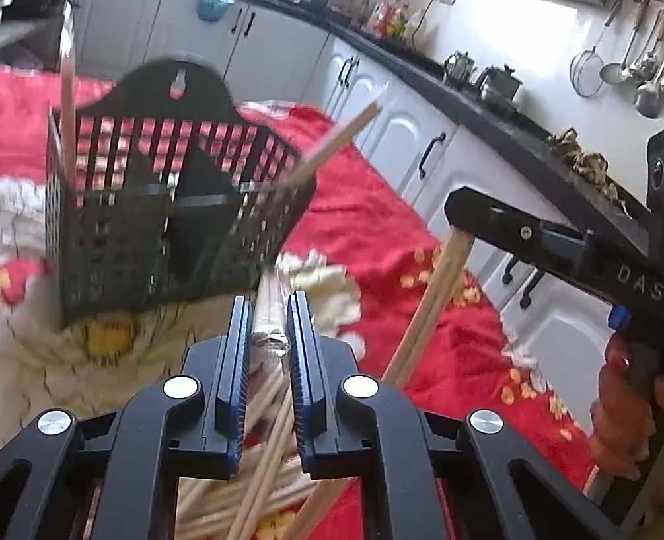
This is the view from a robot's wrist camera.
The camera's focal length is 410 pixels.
Query: What is the distance between the camera and the spot at (368, 490)? Report lengths in centimetres.
Result: Depth: 7.0 centimetres.
Query: Please tell me the depth of the spot at (202, 39) as seen from the camera. Report lengths in centimetres.
Result: The spot at (202, 39) sits about 161.0 centimetres away.
Query: Which is further off, the spot at (499, 49) or the spot at (290, 414)?
Result: Farther: the spot at (499, 49)
Query: How much is the distance from the spot at (368, 490) to the spot at (37, 215)? Report lengths in centimetres.
Result: My estimate is 31.9 centimetres.
Query: Is the spot at (37, 215) nearer the camera than the spot at (461, 124), or is it the reverse?
Result: The spot at (37, 215), I think.
